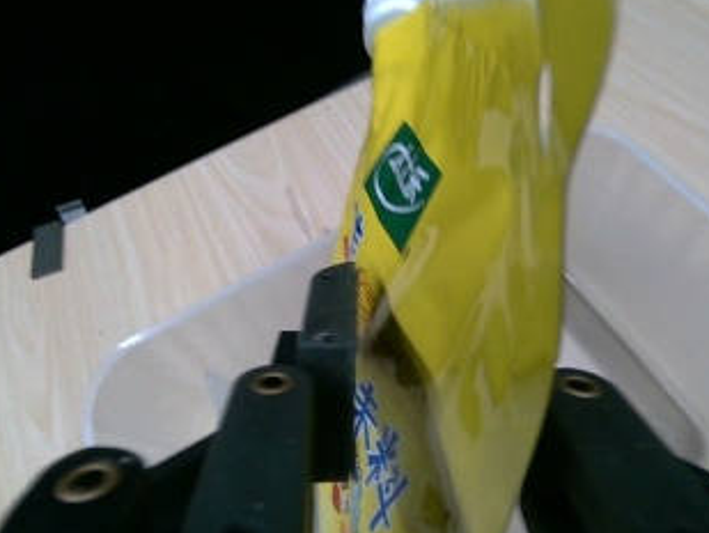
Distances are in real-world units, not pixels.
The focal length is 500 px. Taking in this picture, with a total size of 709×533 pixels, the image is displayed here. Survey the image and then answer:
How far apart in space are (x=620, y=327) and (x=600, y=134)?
0.338 ft

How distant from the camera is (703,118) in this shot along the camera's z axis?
314 millimetres

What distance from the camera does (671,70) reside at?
33.8 centimetres

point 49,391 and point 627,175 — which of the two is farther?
point 49,391

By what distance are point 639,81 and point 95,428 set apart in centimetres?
37.5

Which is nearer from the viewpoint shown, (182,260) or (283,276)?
(283,276)

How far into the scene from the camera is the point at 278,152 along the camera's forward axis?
0.355 m

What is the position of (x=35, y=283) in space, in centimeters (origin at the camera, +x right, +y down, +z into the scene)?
(-21.6, 1.2, 33.3)

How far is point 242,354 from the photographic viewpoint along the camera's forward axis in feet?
0.739

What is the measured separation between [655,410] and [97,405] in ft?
0.791

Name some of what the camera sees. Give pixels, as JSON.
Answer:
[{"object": "pouch", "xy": [469, 221]}]

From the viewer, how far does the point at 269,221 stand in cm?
32.5

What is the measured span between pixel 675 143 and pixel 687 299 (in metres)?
0.148

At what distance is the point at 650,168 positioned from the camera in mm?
194

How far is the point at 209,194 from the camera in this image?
0.347 metres

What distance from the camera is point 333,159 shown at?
1.126 feet

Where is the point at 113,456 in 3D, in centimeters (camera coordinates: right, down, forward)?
(-3.0, 2.4, 6.1)

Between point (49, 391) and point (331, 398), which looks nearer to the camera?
point (331, 398)
